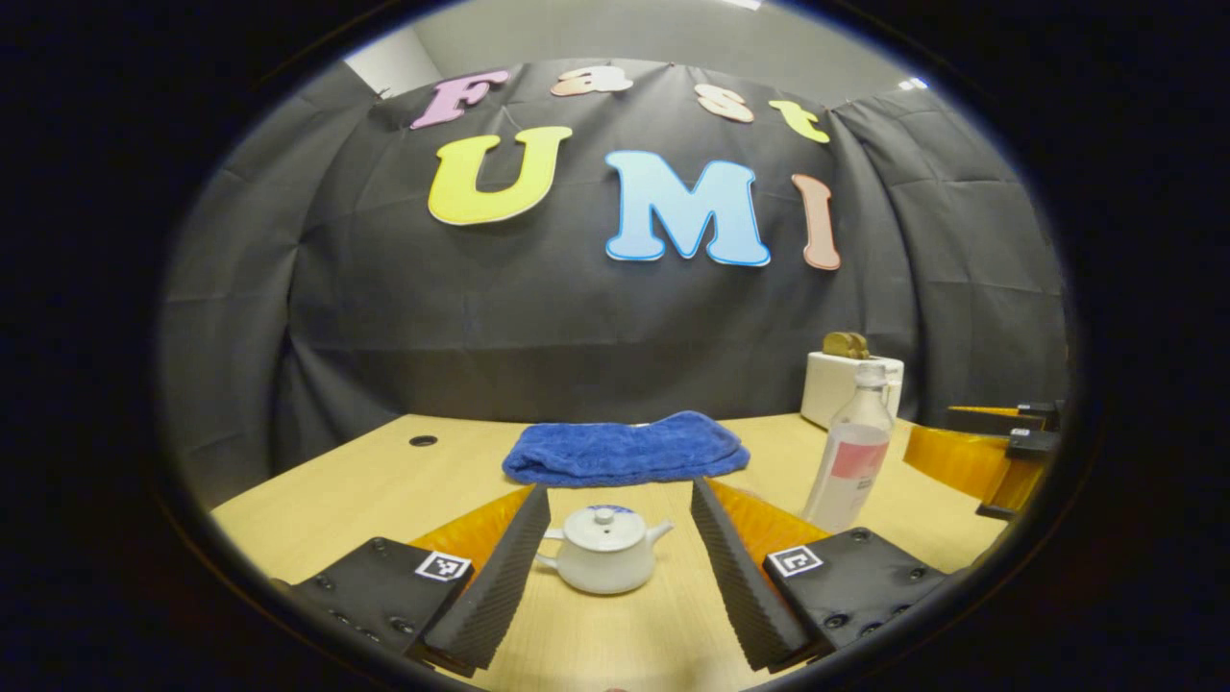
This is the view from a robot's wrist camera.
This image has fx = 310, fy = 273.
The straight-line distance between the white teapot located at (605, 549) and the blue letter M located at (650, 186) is 74.5 cm.
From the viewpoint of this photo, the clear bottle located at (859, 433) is 17.9 cm away.
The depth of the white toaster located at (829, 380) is 50.4 cm.
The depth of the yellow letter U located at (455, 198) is 56.3 cm.
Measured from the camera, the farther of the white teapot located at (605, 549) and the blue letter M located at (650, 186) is the blue letter M.
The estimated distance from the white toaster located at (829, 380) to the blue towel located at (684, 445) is 33.5 cm.
